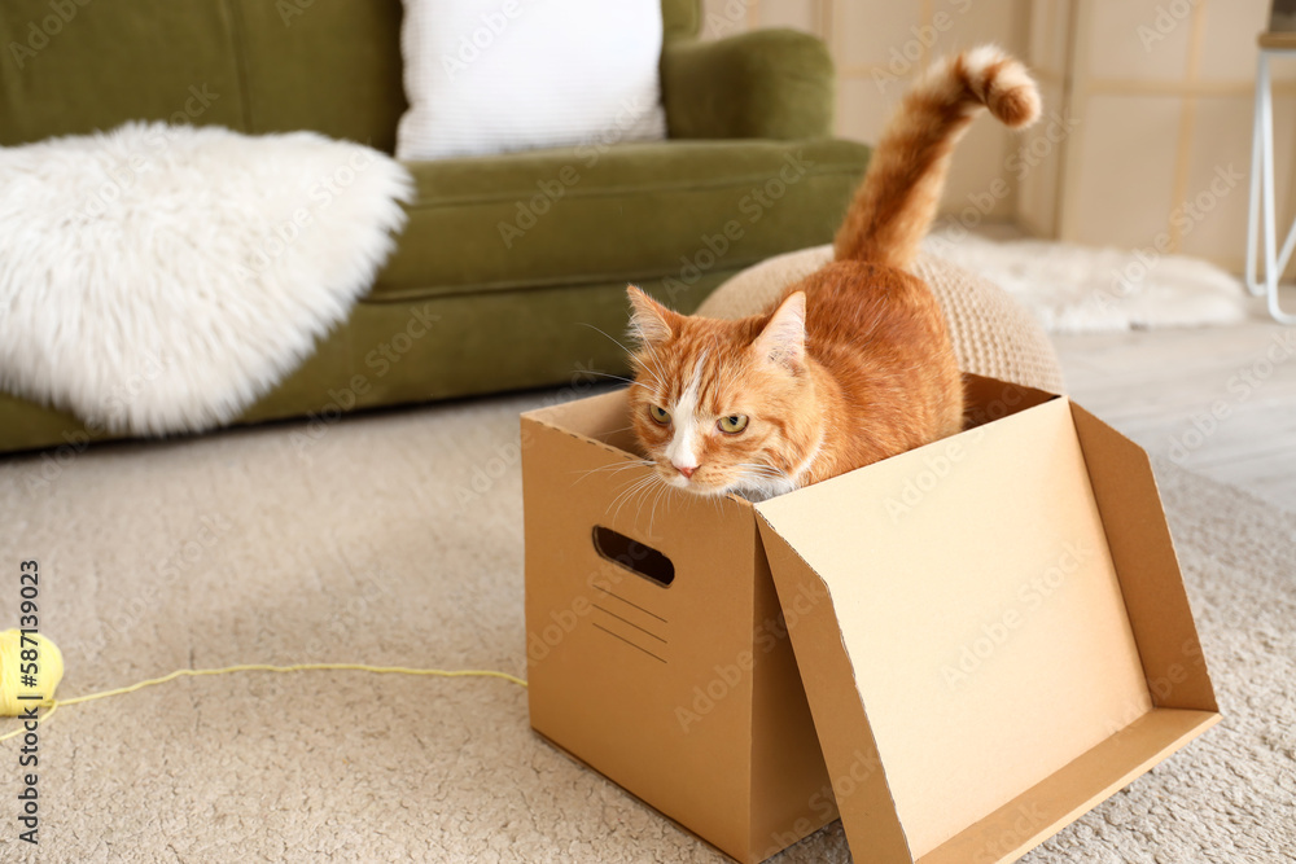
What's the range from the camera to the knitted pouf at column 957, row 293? 175 centimetres.
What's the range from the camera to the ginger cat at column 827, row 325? 140 centimetres.
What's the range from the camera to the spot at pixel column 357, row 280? 216 centimetres.
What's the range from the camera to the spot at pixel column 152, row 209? 205 centimetres.
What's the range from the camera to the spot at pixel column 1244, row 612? 164 centimetres.
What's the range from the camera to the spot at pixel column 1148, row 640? 140 centimetres.
